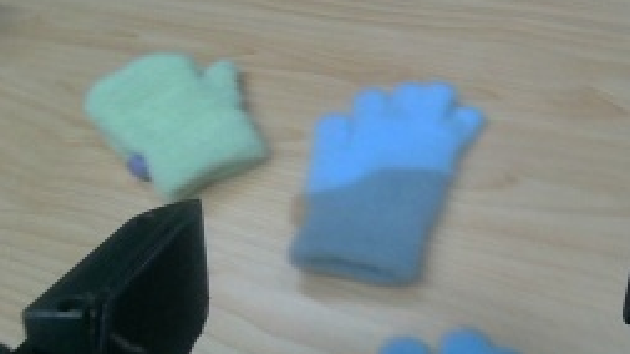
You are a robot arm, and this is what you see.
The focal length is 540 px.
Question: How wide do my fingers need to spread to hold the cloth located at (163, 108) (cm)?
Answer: 7.5 centimeters

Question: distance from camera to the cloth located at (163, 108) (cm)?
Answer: 30.3 centimeters

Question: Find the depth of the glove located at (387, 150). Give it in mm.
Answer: 278 millimeters

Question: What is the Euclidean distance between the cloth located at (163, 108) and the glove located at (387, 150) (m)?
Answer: 0.130 meters

